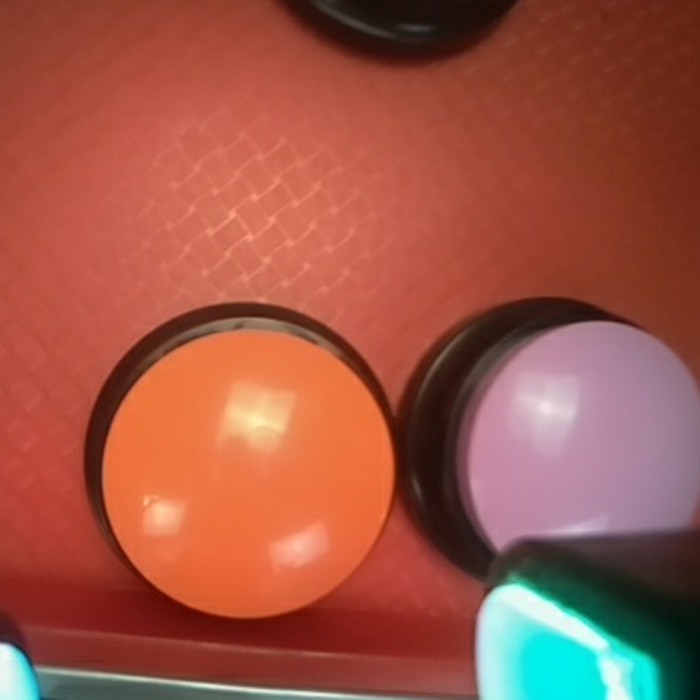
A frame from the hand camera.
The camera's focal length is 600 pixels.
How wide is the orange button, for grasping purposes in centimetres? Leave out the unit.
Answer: 7.1
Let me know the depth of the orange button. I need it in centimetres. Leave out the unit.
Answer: 14.5
